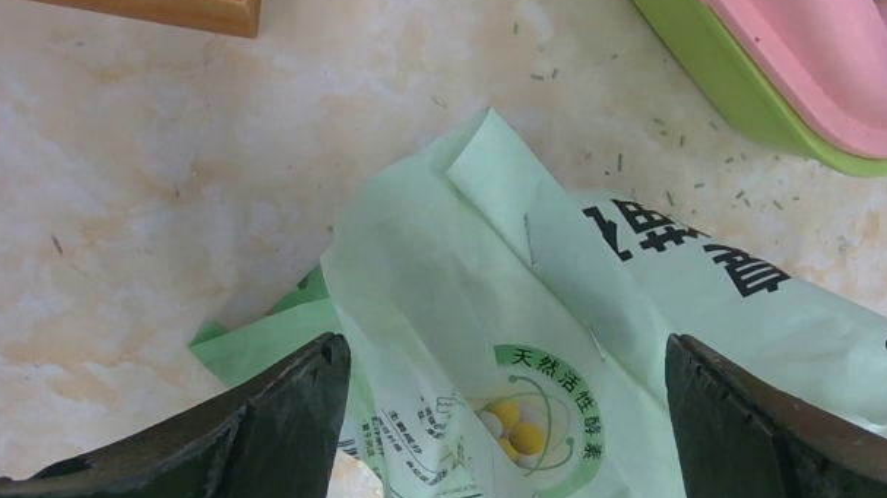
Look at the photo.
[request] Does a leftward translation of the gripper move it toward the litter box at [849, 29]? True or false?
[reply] false
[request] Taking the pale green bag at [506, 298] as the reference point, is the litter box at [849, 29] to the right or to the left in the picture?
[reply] right
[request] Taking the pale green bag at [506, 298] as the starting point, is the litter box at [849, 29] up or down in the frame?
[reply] up
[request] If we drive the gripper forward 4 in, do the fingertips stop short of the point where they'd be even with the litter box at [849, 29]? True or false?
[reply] true
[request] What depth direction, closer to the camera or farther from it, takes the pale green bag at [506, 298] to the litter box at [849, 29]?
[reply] farther
